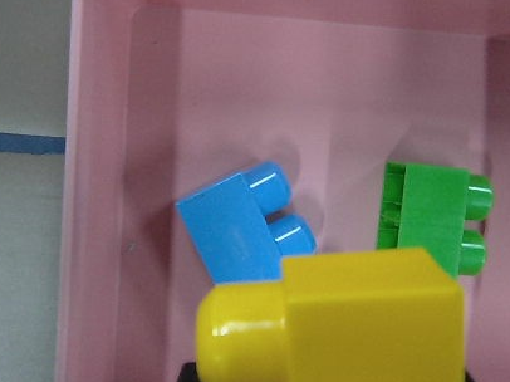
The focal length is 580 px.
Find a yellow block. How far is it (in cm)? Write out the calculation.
Position in the image: (356, 338)
Edge pixels: (199, 362), (462, 362)
Span in pixels = 462 - 199 = 263 px
Physical span ≈ 5.7 cm
Distance from the camera = focal length * physical span / span in pixels = 580 * 5.7 / 263 = 12.6 cm
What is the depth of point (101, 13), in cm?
24.9
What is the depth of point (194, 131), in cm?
32.6
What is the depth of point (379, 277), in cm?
12.9
